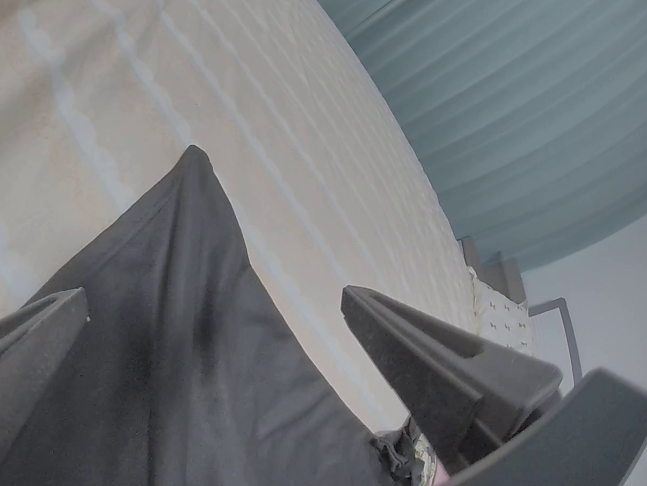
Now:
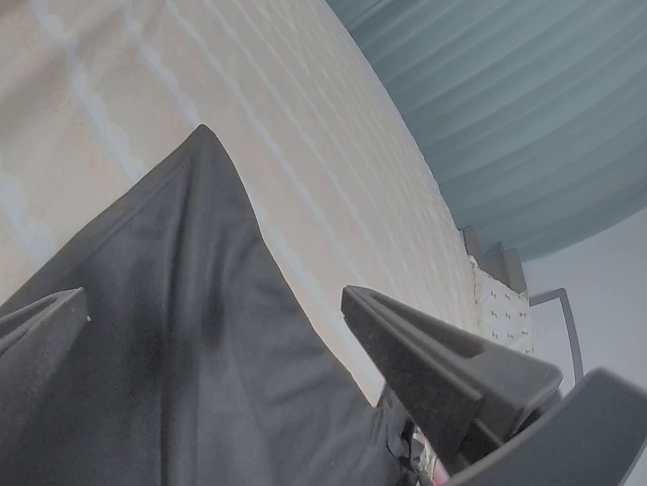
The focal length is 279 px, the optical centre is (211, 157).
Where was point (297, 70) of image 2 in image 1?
[296, 83]
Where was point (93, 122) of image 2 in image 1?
[79, 146]
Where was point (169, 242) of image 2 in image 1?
[159, 274]
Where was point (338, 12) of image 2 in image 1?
[337, 22]
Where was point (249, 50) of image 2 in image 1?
[247, 63]
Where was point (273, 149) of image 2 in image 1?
[270, 168]
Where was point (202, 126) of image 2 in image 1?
[192, 147]
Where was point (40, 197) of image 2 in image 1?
[22, 229]
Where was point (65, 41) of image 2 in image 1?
[51, 58]
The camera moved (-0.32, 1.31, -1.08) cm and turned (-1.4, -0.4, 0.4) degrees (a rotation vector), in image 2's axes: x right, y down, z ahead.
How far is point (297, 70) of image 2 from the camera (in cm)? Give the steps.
In image 1: (296, 83)
Lens distortion: small
With the camera's turn undone = (296, 83) rotated by (1.4, 0.4, -0.4) degrees = (298, 75)
Parallax in y = 75 - 70 = 5 px, too small to triangulate
Estimated depth: about 42.9 cm
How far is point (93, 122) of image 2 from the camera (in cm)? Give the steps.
In image 1: (79, 146)
Lens distortion: too large to triangulate
Estimated depth: about 17.9 cm
